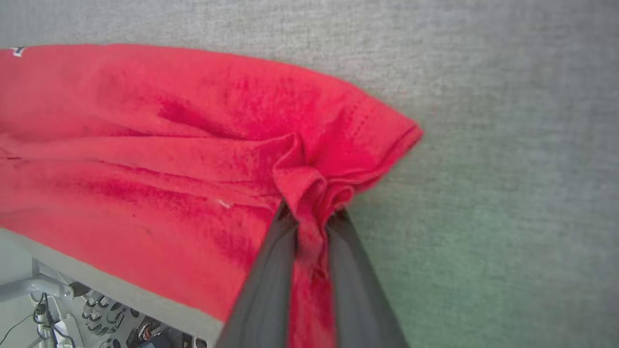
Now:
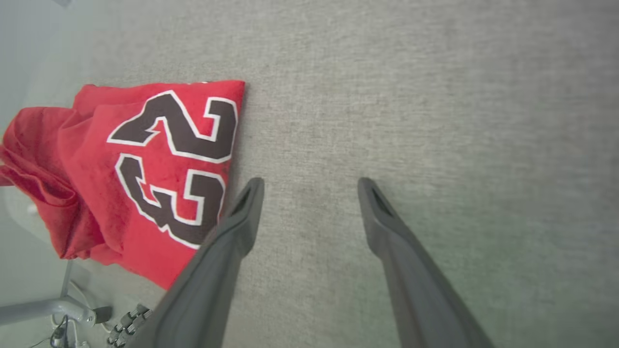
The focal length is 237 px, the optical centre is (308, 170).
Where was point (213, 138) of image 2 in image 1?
moved
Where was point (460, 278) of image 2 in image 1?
[399, 250]
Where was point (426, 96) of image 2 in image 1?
[367, 35]
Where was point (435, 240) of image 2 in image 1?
[375, 212]
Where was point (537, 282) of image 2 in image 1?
[478, 252]
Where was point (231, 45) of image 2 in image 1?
out of view
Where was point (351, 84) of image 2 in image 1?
[275, 19]
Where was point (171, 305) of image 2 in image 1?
on the gripper
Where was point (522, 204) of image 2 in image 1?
[469, 170]
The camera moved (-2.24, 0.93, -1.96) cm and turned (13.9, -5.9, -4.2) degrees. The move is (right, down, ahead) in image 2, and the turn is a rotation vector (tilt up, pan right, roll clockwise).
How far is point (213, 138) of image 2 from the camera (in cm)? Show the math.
Match in image 1: it moved, so can't triangulate
Estimated depth ~ 13.7 cm
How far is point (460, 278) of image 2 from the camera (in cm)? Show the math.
Match in image 1: (399, 250)
Lens distortion: small
With the camera's turn undone = (399, 250) rotated by (-13.9, 5.9, 4.2) degrees = (433, 337)
Disparity in y = 337 - 278 = 59 px
Pixels from centre = 337 - 170 = 167 px
Depth = (focal length * move down - pixels from centre * move ahead) / disparity = (237 * 0.93 - 167 * (-1.96)) / 59 = (220.41 - (-327.32)) / 59 = 547.73 / 59 = 9.3 cm
